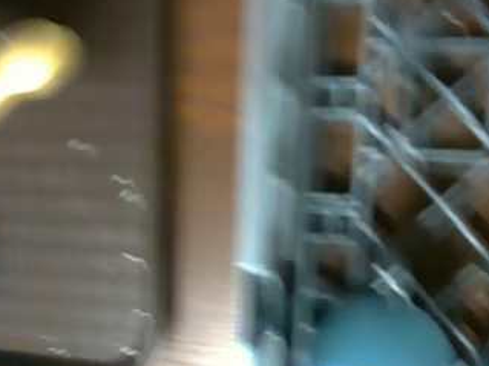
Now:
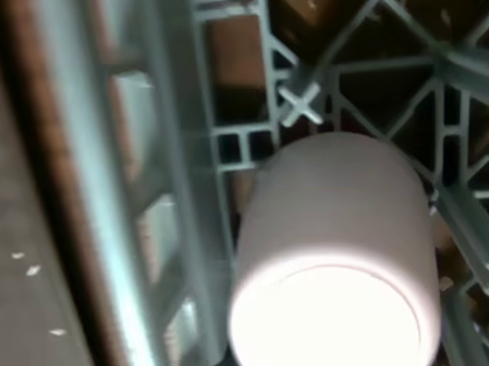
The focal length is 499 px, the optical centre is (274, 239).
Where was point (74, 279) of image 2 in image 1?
[166, 212]
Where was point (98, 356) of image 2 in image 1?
[166, 291]
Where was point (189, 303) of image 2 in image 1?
[287, 186]
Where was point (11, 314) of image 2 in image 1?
[102, 237]
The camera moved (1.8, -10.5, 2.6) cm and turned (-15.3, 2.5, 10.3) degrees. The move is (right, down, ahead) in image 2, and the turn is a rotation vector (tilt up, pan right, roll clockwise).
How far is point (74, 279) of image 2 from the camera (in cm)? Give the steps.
In image 1: (166, 212)
Lens distortion: small
Corrected for the turn = (166, 212) rotated by (15.3, -2.5, -10.3) degrees = (122, 96)
Parallax in y = 96 - 279 = -183 px
Pixels from centre = 96 - 239 = -143 px
Depth = (focal length * move down - pixels from centre * move ahead) / parallax = (499 * (-10.5) - (-143) * 2.6) / (-183) = (-5239.5 - (-371.8)) / (-183) = -4867.7 / (-183) = 26.6 cm
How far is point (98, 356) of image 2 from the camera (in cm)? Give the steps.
In image 1: (166, 291)
Lens distortion: small
Corrected for the turn = (166, 291) rotated by (15.3, -2.5, -10.3) degrees = (142, 178)
Parallax in y = 178 - 356 = -178 px
Pixels from centre = 178 - 239 = -61 px
Depth = (focal length * move down - pixels from centre * move ahead) / parallax = (499 * (-10.5) - (-61) * 2.6) / (-178) = (-5239.5 - (-158.6)) / (-178) = -5080.9 / (-178) = 28.5 cm
